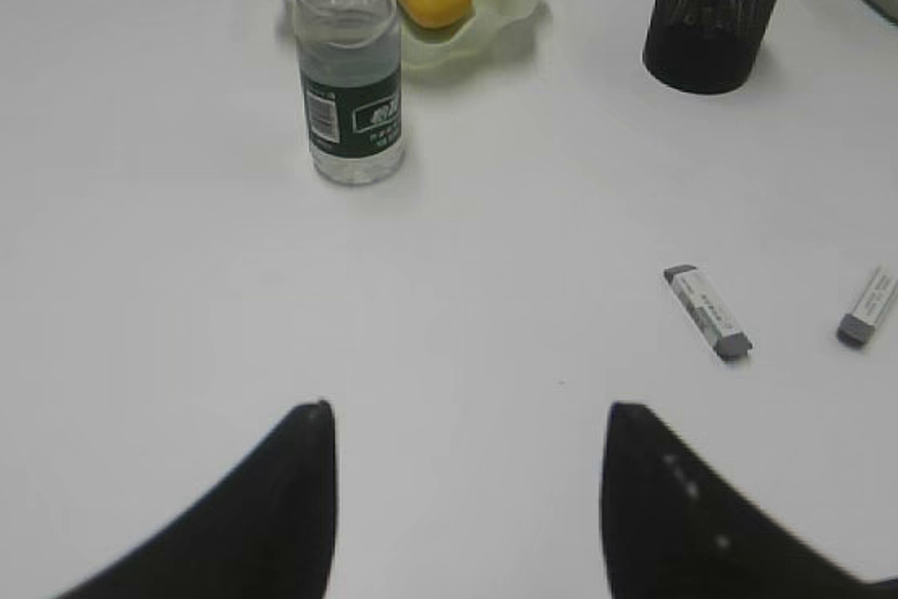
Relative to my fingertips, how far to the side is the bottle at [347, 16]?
5.7 centimeters left
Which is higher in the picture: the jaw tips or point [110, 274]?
point [110, 274]
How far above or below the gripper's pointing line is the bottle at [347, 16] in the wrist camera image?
3.7 centimeters up
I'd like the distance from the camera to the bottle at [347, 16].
41.0 centimeters
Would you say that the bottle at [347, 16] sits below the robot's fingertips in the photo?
no
